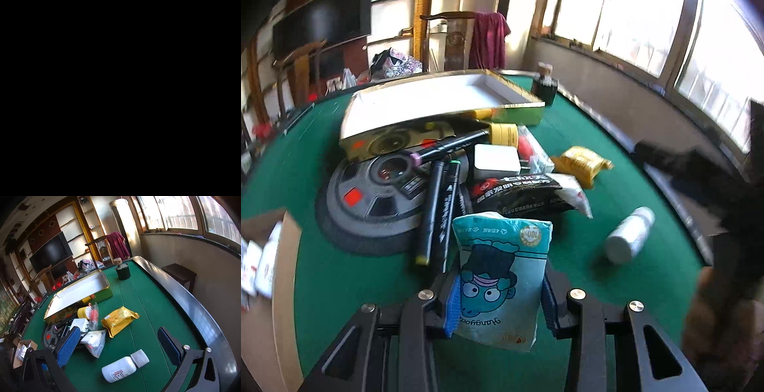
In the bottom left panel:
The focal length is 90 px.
Looking at this picture, how long is the yellow packet @ [118, 319] (metres)? Number only.
0.073
Where along the depth axis is the white pouch @ [95, 340], counting from the camera (metres)? Number only.
0.175
